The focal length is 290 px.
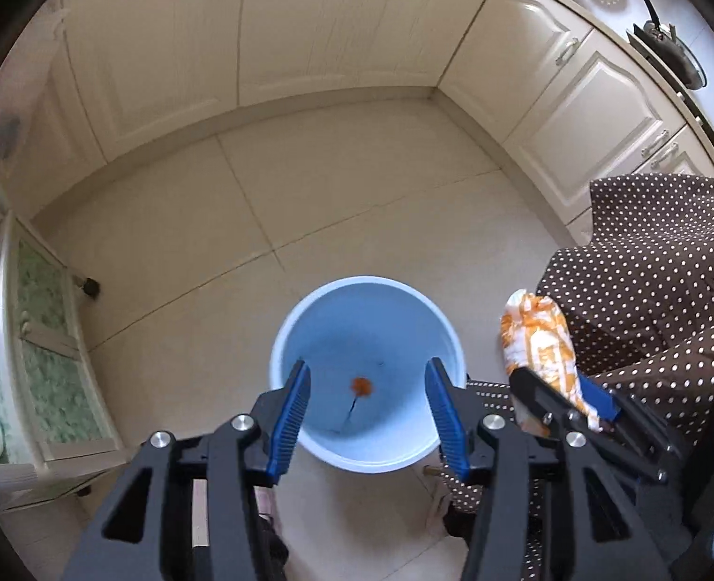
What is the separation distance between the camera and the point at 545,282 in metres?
0.282

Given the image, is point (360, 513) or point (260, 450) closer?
point (260, 450)

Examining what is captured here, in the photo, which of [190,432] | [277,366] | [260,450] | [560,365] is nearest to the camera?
[260,450]

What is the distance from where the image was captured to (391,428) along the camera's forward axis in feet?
1.312

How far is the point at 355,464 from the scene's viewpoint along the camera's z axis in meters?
0.274

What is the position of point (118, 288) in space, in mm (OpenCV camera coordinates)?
(-543, -6, 494)

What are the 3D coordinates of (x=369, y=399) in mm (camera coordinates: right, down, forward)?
(21, 185, 471)

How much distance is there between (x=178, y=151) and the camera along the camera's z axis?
662 millimetres

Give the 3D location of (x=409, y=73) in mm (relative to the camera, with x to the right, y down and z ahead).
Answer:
(196, -845, 885)

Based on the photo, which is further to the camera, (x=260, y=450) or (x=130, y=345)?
(x=130, y=345)

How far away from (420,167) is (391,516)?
948 mm

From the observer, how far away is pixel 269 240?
629 millimetres

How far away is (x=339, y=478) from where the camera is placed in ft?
1.546

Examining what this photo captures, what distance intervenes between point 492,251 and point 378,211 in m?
0.361

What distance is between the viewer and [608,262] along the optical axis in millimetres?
213

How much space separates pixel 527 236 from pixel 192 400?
42.16 inches

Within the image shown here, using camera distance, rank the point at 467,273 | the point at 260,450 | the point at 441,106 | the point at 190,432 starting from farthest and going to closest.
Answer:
the point at 441,106, the point at 467,273, the point at 190,432, the point at 260,450

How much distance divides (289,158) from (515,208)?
2.593 ft

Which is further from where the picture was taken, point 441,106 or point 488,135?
point 441,106

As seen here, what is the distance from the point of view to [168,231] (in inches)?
22.61

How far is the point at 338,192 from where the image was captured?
72.8cm

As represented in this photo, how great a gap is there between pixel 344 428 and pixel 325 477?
0.446 ft

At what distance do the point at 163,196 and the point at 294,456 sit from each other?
0.686 m
